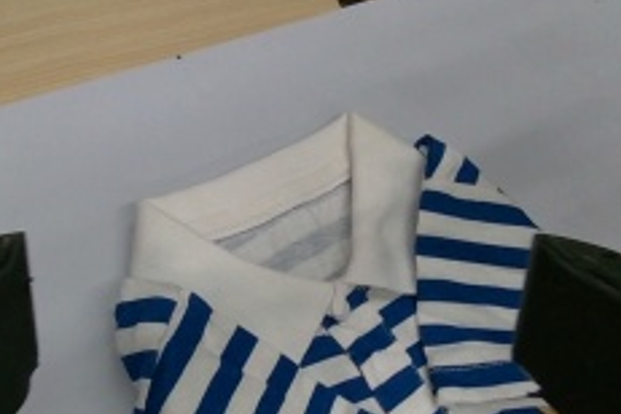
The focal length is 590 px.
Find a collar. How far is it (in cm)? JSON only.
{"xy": [275, 302], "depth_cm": 21.9}
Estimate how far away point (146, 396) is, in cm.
18.2
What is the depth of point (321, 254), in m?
0.24
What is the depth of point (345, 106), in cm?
27.9
